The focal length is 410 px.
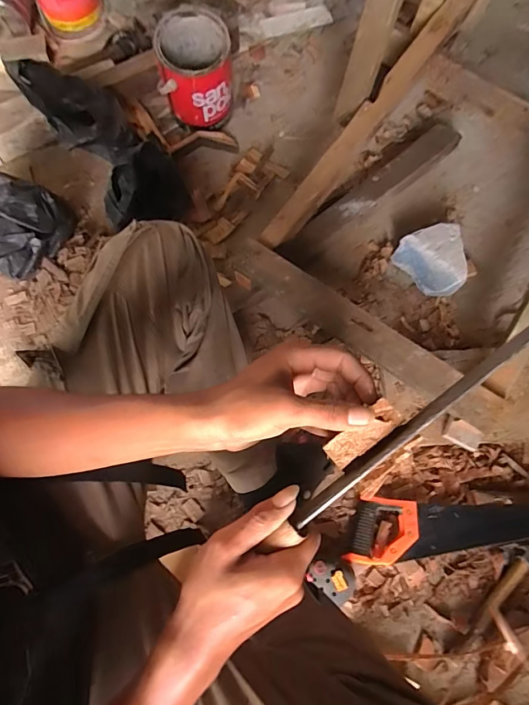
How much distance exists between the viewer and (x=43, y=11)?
112.0 cm

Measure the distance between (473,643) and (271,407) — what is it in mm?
694

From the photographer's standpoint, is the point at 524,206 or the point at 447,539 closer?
the point at 447,539

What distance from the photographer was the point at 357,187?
3.162ft

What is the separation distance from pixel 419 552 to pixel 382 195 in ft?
2.388

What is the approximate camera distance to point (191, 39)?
0.972 m

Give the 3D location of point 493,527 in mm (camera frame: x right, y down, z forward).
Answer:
(402, 311, 687)

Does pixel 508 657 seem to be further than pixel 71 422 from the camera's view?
Yes

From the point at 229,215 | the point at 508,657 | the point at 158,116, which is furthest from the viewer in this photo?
the point at 158,116

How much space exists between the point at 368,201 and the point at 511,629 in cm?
85.0

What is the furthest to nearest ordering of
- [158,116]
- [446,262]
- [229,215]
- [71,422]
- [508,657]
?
[158,116] > [229,215] > [446,262] > [508,657] > [71,422]

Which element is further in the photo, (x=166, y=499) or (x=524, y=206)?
(x=524, y=206)

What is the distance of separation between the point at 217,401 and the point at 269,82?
105.1 centimetres

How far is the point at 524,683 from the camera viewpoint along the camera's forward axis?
63.8 centimetres

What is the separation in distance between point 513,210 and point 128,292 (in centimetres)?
90.1

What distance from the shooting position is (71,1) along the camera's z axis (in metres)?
1.097

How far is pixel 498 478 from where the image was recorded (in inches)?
29.55

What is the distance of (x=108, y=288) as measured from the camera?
50.4 centimetres

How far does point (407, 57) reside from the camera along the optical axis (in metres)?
0.840

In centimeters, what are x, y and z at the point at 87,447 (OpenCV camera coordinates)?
(-14.4, 8.1, 33.2)

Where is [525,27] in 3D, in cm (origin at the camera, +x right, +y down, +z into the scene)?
(68.1, -82.9, 120.6)

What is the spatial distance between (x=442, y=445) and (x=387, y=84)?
680mm

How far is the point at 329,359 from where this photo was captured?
1.044 feet
